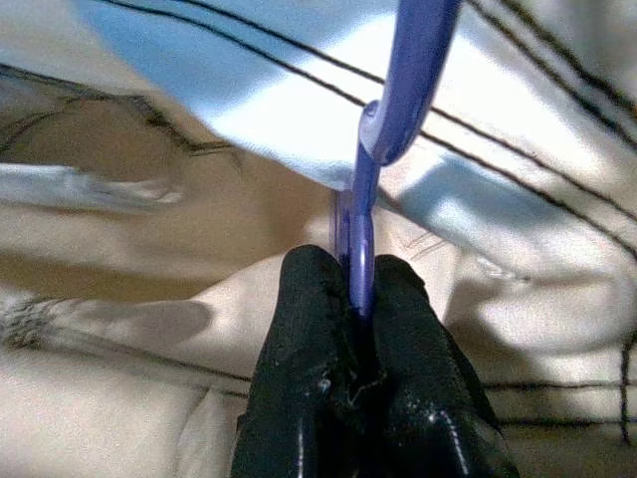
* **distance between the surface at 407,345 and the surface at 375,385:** 0.009 m
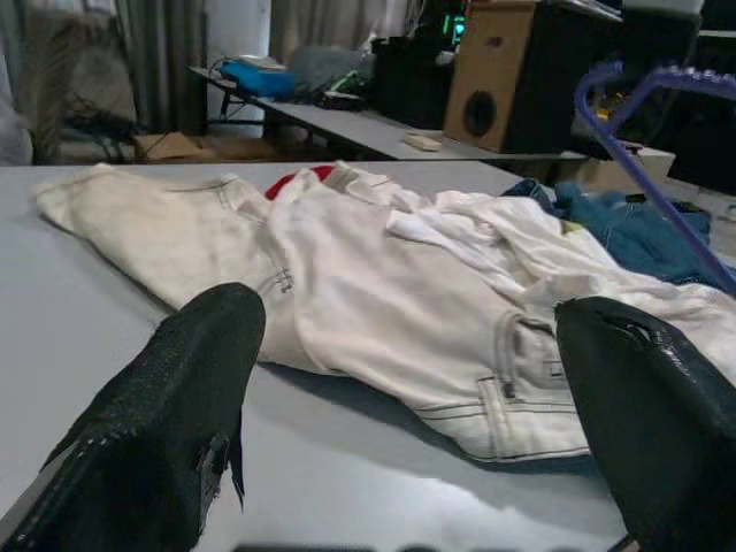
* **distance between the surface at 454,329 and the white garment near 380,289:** 0.066 m
